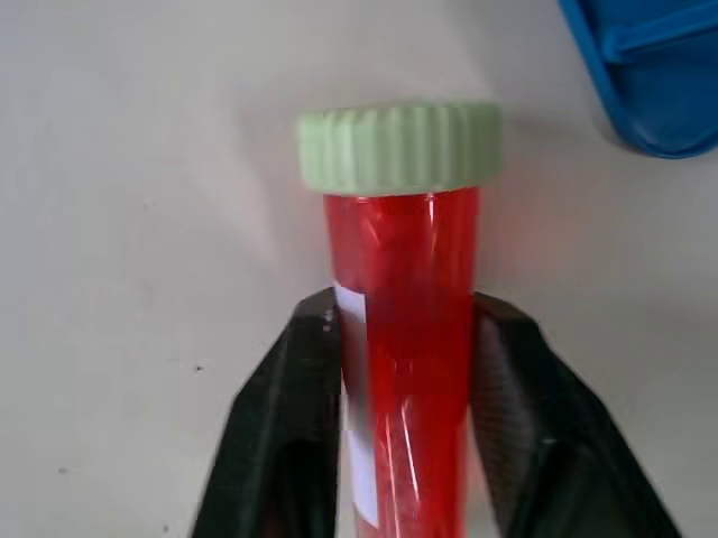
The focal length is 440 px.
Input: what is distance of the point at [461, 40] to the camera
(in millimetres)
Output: about 88 mm
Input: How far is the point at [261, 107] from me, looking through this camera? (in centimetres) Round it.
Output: about 9 cm
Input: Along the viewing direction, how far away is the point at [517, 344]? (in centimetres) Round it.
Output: about 8 cm
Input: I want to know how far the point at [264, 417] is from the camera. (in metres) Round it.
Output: about 0.07 m
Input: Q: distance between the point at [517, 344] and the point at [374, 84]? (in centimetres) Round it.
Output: about 6 cm
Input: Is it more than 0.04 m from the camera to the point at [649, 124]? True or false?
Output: true
